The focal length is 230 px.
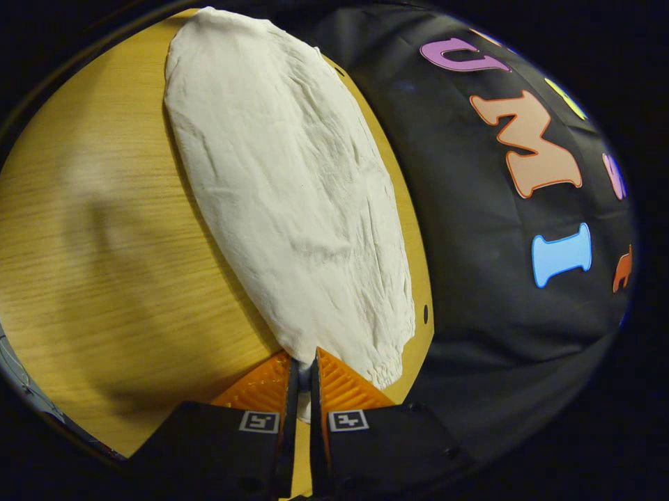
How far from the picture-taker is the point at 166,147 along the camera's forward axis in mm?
76

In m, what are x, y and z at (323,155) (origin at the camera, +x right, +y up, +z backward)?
(-0.008, 0.100, -0.191)

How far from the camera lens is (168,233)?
78 mm

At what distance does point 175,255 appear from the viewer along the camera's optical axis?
0.079m

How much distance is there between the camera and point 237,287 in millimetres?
106

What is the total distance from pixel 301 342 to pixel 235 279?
0.180 feet

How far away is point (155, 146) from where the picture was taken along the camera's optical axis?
0.070 metres

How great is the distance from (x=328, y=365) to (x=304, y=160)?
0.173 m

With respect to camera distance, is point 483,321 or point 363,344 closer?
point 363,344

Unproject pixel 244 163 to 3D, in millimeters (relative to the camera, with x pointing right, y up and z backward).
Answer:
(-51, 59, -114)

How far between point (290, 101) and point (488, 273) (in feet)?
2.241

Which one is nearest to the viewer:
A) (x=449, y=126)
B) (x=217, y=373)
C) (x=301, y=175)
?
(x=217, y=373)

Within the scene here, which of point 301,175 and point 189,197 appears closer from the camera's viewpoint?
point 189,197

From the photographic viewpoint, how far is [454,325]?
63.5 cm

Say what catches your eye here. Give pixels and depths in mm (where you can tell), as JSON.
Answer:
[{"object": "black cloth booth wall", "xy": [481, 291], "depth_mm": 574}, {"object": "yellow-orange wood-grain table", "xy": [99, 278]}]

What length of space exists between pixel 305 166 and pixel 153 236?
0.440 ft

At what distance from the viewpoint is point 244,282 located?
10.7 centimetres

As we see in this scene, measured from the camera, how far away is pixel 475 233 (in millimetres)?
577
